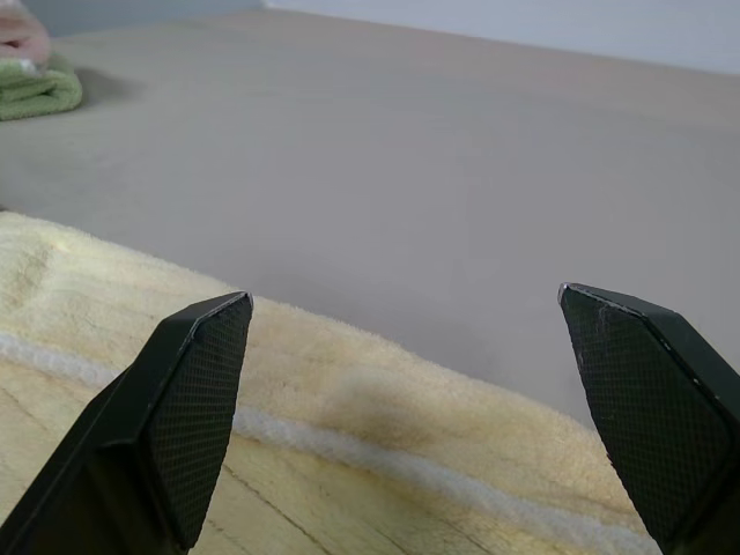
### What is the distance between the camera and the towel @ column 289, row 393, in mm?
Around 146 mm.

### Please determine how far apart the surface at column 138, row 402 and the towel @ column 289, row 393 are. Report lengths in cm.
That's roughly 8.8 cm.

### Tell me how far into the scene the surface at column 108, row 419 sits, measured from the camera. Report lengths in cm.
Close to 5.9 cm.

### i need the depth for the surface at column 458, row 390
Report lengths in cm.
14.4 cm.

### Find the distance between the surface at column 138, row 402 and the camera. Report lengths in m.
It's about 0.061 m away.

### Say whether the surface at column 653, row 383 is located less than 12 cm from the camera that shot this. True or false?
true

